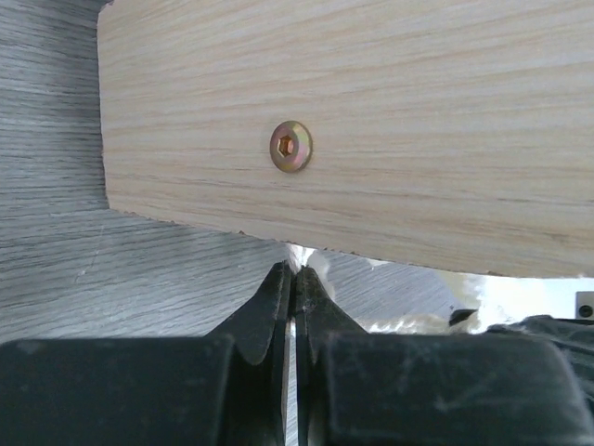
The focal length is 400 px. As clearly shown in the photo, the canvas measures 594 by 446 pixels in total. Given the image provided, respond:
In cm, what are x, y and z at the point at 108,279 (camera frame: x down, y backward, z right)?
(2.3, -16.1, -7.6)

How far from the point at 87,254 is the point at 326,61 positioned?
0.395 ft

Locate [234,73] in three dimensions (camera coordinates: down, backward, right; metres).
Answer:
(-0.038, -0.102, -0.016)

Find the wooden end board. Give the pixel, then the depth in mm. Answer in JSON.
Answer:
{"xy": [461, 139], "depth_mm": 69}

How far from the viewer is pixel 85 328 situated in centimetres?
15.6

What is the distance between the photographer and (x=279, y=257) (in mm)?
240

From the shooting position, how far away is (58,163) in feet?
0.467

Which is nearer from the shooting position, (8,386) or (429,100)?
(8,386)

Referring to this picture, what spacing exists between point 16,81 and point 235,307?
13.9 cm

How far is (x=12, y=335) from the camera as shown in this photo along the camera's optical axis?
13.7 cm

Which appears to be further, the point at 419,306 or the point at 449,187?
the point at 419,306

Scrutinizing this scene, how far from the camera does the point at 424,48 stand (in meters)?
0.071

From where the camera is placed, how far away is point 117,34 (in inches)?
5.44

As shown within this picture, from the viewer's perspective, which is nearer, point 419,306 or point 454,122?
point 454,122

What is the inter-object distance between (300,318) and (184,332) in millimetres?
119

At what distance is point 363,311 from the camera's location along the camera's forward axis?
12.83 inches

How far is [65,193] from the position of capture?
14.6 centimetres
